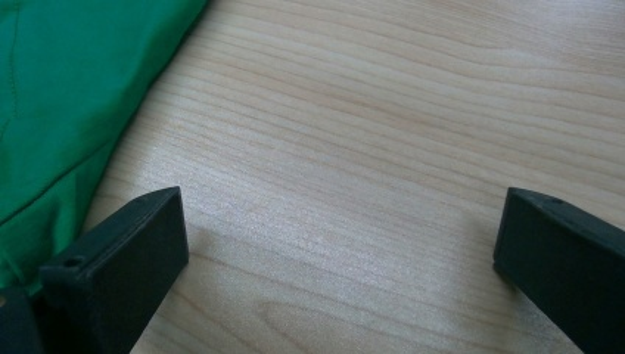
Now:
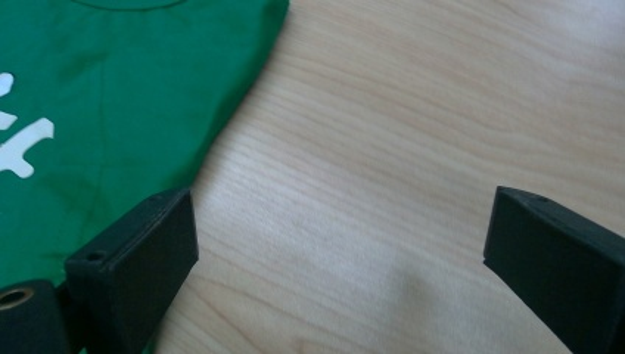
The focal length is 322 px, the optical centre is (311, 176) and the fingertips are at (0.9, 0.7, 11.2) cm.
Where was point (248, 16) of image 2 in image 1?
out of view
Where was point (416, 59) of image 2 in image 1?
out of view
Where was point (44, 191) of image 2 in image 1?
out of view
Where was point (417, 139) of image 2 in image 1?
[394, 64]
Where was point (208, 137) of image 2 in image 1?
[141, 77]
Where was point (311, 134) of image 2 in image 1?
[269, 70]
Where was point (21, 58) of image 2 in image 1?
out of view
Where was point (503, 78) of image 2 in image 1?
out of view
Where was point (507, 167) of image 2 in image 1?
[502, 84]
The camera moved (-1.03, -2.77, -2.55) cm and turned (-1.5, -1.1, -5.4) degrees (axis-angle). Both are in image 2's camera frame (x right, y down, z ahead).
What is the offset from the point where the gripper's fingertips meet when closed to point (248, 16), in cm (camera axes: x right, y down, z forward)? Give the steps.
In image 1: out of view, so can't triangulate
Depth ~ 18.2 cm
Right of the camera = (x - centre x) * depth / focal length = (248 - 311) * 18.2 / 322 = -3.6 cm
Down from the camera = (y - centre y) * depth / focal length = (16 - 176) * 18.2 / 322 = -9.0 cm
From the fingertips = (right, down, depth) - fingertips = (-3.6, -9.0, 18.2) - (0.9, 0.7, 11.2) = (-4.5, -9.7, 7.0) cm
Between the fingers? no
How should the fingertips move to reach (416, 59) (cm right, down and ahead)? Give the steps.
In image 1: out of view, so can't triangulate
Depth ~ 17.7 cm
Right of the camera = (x - centre x) * depth / focal length = (416 - 311) * 17.7 / 322 = 5.8 cm
Down from the camera = (y - centre y) * depth / focal length = (59 - 176) * 17.7 / 322 = -6.4 cm
From the fingertips = (right, down, depth) - fingertips = (5.8, -6.4, 17.7) - (0.9, 0.7, 11.2) = (4.9, -7.1, 6.5) cm
Between the fingers? no
